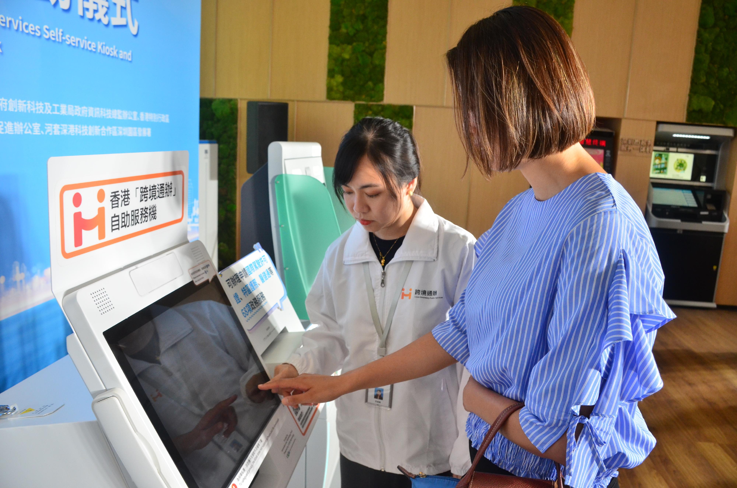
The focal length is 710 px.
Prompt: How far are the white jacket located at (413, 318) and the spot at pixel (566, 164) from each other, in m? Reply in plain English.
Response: That's roughly 0.6 metres.

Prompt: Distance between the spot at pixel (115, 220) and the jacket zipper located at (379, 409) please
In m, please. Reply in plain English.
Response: Around 0.8 metres.

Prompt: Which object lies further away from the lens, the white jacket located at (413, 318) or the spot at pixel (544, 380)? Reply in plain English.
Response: Farther: the white jacket located at (413, 318)

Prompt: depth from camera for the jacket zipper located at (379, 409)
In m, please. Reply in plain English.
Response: It's about 1.8 metres away.

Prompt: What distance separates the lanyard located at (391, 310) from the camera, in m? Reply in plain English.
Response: The depth is 1.8 metres.

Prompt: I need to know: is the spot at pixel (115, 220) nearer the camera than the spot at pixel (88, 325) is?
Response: no

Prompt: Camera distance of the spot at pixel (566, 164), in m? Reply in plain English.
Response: Maybe 1.3 metres.

